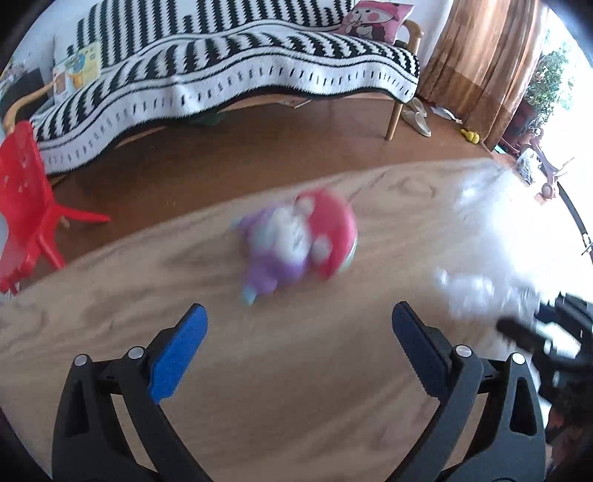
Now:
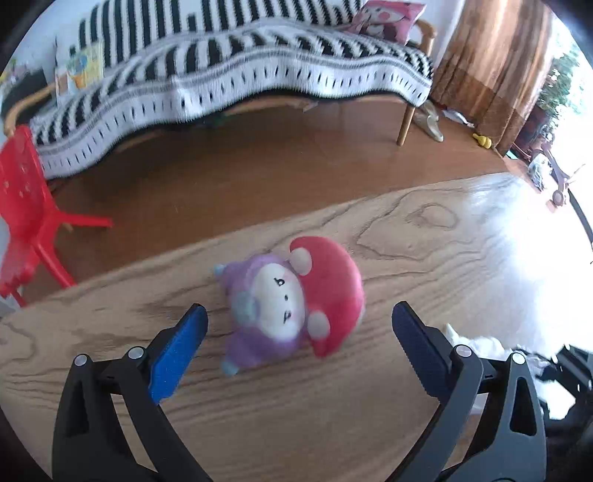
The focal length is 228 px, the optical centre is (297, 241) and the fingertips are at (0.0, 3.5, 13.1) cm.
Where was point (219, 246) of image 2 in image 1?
[233, 208]
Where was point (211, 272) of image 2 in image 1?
[229, 224]
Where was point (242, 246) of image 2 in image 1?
[254, 205]
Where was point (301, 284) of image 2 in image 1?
[307, 220]
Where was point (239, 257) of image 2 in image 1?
[253, 210]
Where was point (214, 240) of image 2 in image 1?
[227, 204]
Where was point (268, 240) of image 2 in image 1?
[274, 202]
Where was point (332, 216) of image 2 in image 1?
[326, 184]
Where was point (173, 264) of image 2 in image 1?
[191, 225]
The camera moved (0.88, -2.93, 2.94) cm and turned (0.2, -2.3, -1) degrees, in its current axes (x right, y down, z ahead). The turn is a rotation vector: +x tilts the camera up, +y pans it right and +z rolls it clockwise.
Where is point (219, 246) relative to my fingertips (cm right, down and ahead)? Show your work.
In image 1: (233, 208)
Lens distortion: small
With the camera's turn undone = (233, 208) rotated by (-0.2, 2.3, 1) degrees = (243, 208)
Shift in y = 208 - 246 = -38 px
Pixels from centre = 208 - 241 = -33 px
Depth = (focal length * move down - pixels from centre * move ahead) / shift = (228 * (-2.93) - (-33) * 2.94) / (-38) = (-668.04 - (-97.02)) / (-38) = -571.02 / (-38) = 15.0 cm
Right of the camera ≈ -5.4 cm
Down from the camera ≈ 0.4 cm
Offset = (right, down, depth) - fingertips = (-5.4, 0.4, 15.0) - (0.0, 3.5, 13.1) = (-5.4, -3.1, 1.9) cm
Between the fingers? no
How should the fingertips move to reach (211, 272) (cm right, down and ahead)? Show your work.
In image 1: (229, 224)
Lens distortion: small
With the camera's turn undone = (229, 224) rotated by (-0.2, 2.3, 1) degrees = (239, 224)
Shift in y = 224 - 272 = -48 px
Pixels from centre = 224 - 241 = -17 px
Depth = (focal length * move down - pixels from centre * move ahead) / shift = (228 * (-2.93) - (-17) * 2.94) / (-48) = (-668.04 - (-49.98)) / (-48) = -618.06 / (-48) = 12.9 cm
Right of the camera ≈ -5.1 cm
Down from the camera ≈ 1.9 cm
Offset = (right, down, depth) - fingertips = (-5.1, 1.9, 12.9) - (0.0, 3.5, 13.1) = (-5.1, -1.6, -0.2) cm
Between the fingers? no
